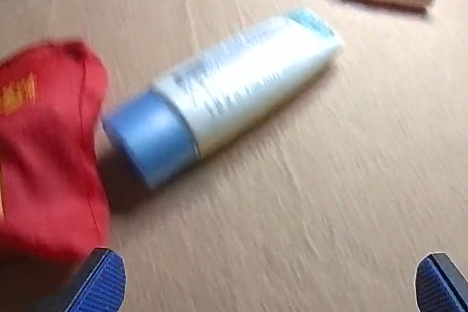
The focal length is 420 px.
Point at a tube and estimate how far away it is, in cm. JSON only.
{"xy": [213, 97], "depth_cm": 20.0}
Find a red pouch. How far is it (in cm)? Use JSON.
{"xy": [10, 181], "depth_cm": 14.9}
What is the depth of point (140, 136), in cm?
18.4
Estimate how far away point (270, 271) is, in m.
0.189
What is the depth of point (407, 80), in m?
0.261
